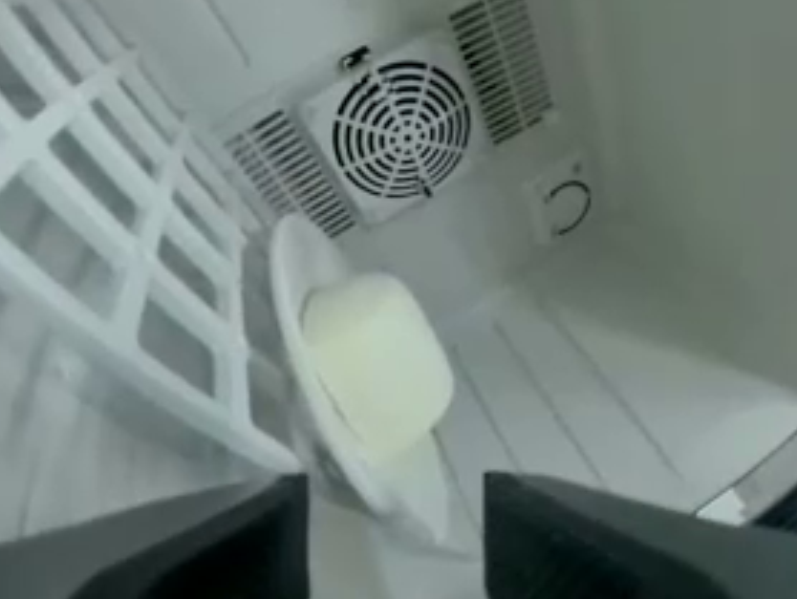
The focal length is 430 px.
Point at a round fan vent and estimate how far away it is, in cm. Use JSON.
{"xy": [402, 121], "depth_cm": 22.3}
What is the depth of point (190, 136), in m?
0.160
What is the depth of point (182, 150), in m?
0.143
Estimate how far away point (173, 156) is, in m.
0.132
